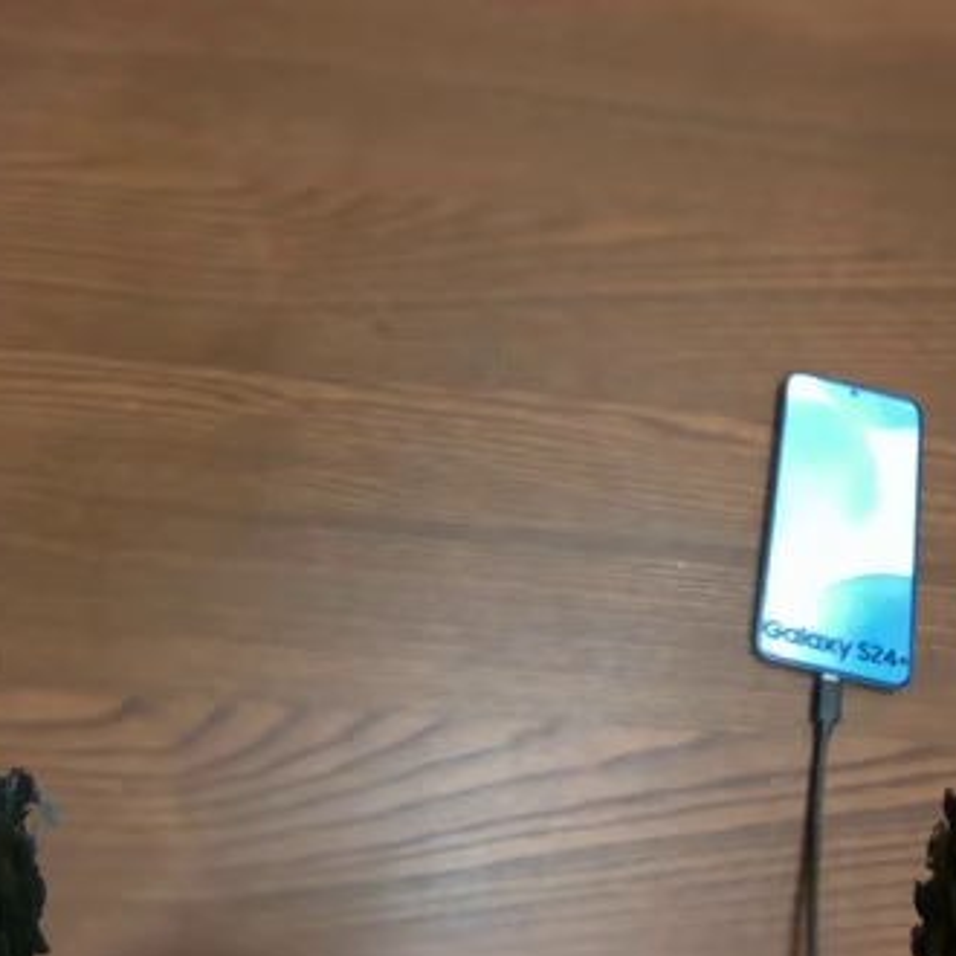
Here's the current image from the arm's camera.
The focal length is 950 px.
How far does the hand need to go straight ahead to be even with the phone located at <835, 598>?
0.316 meters
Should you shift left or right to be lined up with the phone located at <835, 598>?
right
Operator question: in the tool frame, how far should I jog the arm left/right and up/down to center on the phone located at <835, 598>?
right by 0.162 meters, down by 0.157 meters
